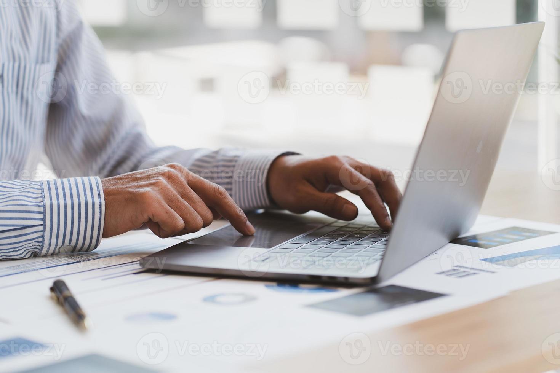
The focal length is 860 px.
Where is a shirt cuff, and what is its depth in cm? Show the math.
Pixel: (72, 214)
Endpoints: (65, 251), (80, 177)
Apparent size = sqrt((80 - 65)^2 + (251 - 177)^2) = 76 px
Actual size ≈ 8.5 cm
Depth = focal length * actual size / apparent size = 860 * 8.5 / 76 = 96.2 cm
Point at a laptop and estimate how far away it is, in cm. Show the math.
Pixel: (423, 198)
Endpoints: (152, 268), (544, 25)
Apparent size = sqrt((544 - 152)^2 + (268 - 25)^2) = 461 px
Actual size ≈ 47.6 cm
Depth = focal length * actual size / apparent size = 860 * 47.6 / 461 = 88.8 cm
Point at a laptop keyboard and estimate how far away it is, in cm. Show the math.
Pixel: (337, 244)
Endpoints: (255, 259), (387, 238)
Apparent size = sqrt((387 - 255)^2 + (259 - 238)^2) = 134 px
Actual size ≈ 14.6 cm
Depth = focal length * actual size / apparent size = 860 * 14.6 / 134 = 93.7 cm
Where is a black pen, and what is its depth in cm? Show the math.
Pixel: (69, 304)
Endpoints: (53, 282), (87, 328)
Apparent size = sqrt((87 - 53)^2 + (328 - 282)^2) = 57 px
Actual size ≈ 5.1 cm
Depth = focal length * actual size / apparent size = 860 * 5.1 / 57 = 76.9 cm
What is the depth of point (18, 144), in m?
1.333
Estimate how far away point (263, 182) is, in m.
1.178
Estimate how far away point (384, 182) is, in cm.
109.8
